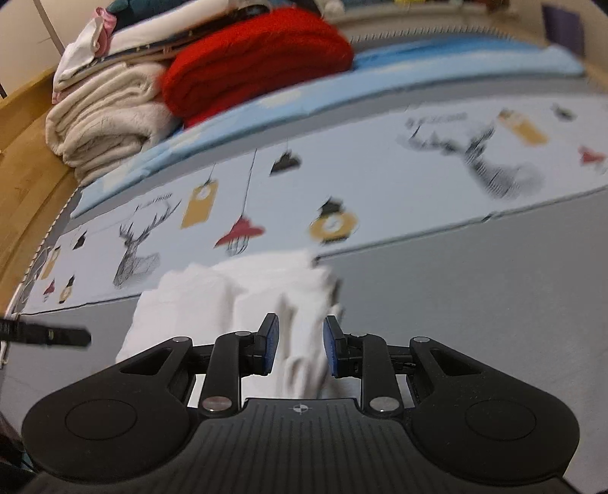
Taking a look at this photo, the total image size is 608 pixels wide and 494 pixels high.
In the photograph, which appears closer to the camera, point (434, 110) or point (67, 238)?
point (434, 110)

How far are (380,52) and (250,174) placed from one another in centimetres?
69.6

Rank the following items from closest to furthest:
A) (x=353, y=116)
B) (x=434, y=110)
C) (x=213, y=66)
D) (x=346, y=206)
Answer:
(x=346, y=206), (x=434, y=110), (x=353, y=116), (x=213, y=66)

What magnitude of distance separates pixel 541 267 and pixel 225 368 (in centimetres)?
30.9

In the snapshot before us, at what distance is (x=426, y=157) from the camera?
1.235 feet

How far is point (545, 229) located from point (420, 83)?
0.463m

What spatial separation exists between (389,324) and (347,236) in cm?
12.3

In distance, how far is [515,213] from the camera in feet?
0.879

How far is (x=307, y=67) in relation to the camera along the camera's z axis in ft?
2.169

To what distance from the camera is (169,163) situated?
0.671m

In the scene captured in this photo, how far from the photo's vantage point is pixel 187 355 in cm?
8.2

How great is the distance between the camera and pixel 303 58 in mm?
634

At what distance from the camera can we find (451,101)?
0.458 meters

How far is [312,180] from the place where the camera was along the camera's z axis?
0.423 m

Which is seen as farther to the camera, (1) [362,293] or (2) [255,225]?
(2) [255,225]

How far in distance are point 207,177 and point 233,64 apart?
1.209ft

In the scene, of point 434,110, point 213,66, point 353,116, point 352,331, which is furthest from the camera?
point 213,66

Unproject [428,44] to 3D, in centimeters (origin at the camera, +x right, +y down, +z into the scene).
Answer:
(45.1, -74.6, 73.2)

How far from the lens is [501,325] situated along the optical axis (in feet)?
0.675

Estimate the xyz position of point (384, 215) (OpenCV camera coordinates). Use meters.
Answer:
(0.101, -0.048, 0.333)

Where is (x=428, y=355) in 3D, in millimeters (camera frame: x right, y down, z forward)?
(40, 31, 78)

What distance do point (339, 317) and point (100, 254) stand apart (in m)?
0.549

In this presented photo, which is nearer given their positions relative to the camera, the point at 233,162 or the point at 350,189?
the point at 350,189
